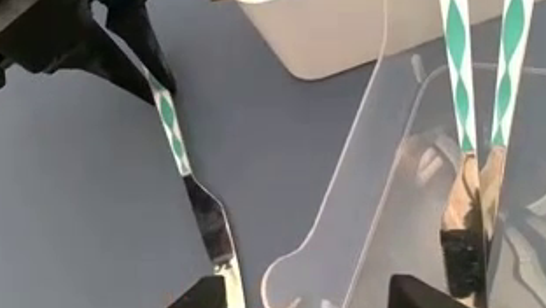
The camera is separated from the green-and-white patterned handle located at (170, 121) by thirty-nine centimetres.
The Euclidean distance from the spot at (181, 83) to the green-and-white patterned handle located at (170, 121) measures four centimetres.
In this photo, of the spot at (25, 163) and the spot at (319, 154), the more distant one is the spot at (25, 163).
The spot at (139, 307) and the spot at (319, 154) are fourteen centimetres apart.
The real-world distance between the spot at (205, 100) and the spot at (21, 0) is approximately fourteen centimetres.
